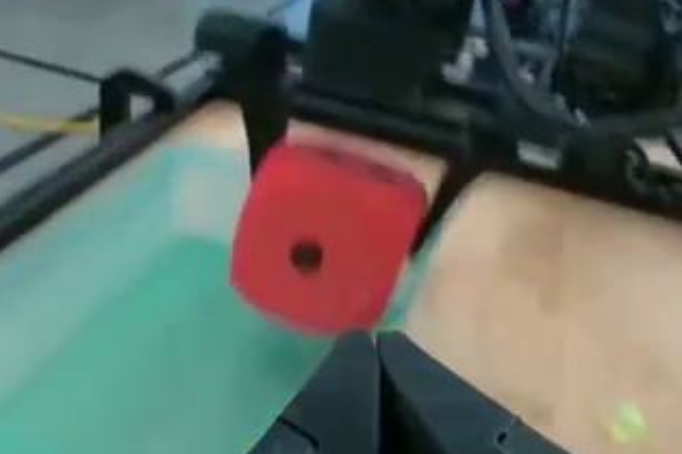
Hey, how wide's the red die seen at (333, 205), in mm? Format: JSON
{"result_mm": 75}

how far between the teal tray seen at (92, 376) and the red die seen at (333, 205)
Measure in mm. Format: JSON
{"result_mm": 162}

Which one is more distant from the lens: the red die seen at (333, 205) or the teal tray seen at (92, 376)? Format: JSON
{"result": "teal tray"}

